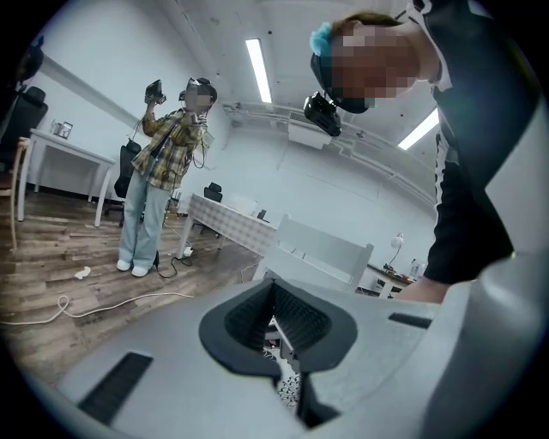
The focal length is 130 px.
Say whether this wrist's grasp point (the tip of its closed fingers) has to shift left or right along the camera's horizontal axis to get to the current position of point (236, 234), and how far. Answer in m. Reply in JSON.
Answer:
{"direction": "left", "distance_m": 0.335}

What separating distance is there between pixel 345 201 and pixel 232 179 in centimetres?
294.0

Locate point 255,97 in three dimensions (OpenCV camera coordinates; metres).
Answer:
(-0.430, -2.805, 2.376)

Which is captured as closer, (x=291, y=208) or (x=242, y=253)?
(x=242, y=253)

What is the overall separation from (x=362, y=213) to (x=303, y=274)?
3135mm

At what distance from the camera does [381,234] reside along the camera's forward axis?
2680mm

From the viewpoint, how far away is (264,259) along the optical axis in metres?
0.540

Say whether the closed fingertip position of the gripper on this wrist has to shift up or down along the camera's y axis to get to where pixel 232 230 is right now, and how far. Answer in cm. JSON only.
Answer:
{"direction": "down", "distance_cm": 6.8}

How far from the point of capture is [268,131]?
326.5cm

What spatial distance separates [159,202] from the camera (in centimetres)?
78.2

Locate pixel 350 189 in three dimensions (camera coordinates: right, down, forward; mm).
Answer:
(1888, -658, 2872)

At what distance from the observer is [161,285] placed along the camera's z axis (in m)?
0.759

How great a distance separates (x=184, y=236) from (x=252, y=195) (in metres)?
2.174

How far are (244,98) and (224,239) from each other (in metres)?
3.299

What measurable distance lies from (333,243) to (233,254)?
2.055 meters

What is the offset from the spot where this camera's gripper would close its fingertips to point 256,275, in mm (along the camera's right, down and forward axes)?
(-82, 208, 430)

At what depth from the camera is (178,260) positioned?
121.9 centimetres

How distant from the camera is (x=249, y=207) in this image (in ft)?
5.729

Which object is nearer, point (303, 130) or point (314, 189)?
point (303, 130)

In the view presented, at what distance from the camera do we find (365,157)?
2.299 meters

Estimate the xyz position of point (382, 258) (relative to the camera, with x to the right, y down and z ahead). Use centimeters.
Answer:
(275.9, 106.8, 263.4)

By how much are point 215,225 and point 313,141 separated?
2841 mm

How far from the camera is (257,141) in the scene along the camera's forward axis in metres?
3.312

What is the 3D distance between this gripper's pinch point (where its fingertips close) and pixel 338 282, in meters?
0.373

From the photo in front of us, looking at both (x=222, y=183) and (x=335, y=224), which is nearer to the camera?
(x=335, y=224)
